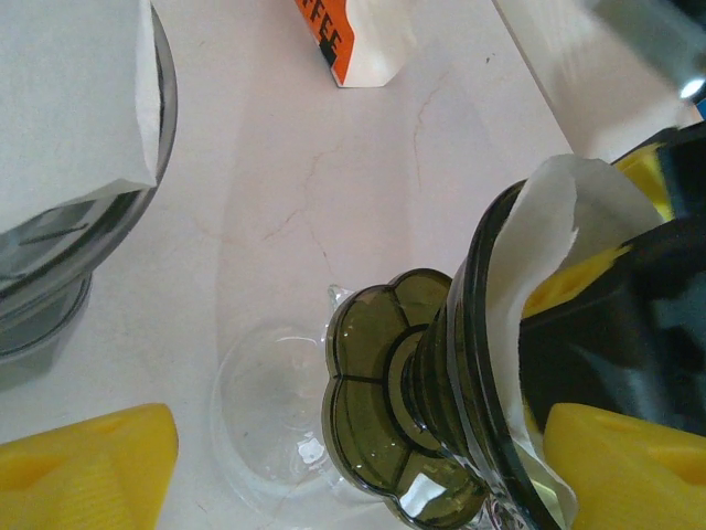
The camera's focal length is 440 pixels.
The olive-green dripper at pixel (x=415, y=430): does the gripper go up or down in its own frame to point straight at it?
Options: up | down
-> down
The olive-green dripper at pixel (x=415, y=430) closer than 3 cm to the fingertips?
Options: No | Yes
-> No
